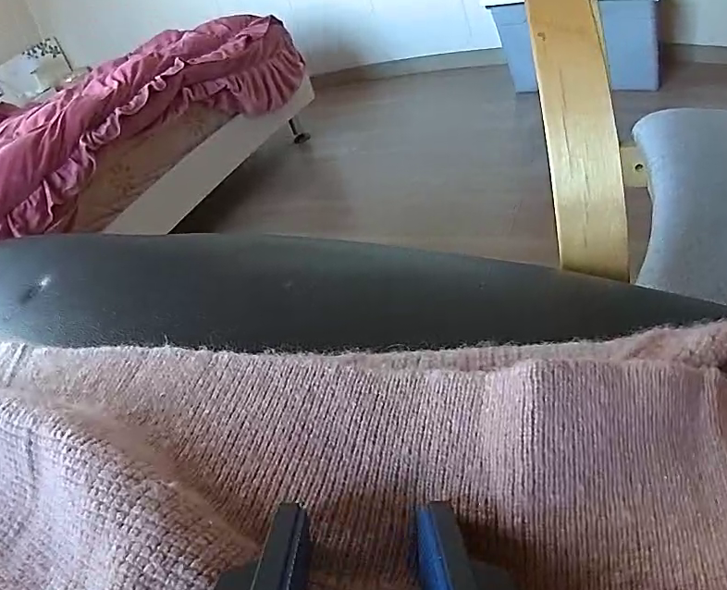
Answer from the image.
How much greater is the camera distance to the spot at [378, 119] than to the spot at [315, 472] in m?

By about 1.76 m.

the spot at [506, 332] vs the spot at [456, 156], which is further away

That would be the spot at [456, 156].

Taking depth into account, what's the distance between the spot at [505, 210] and the spot at [378, 119] in m?

Straight line: 0.81 m.

More than 0.2 m between the camera and the spot at [615, 388]? True or false?

False.

In this picture, how far from the camera is the spot at [505, 210] in m?

Around 1.23 m.

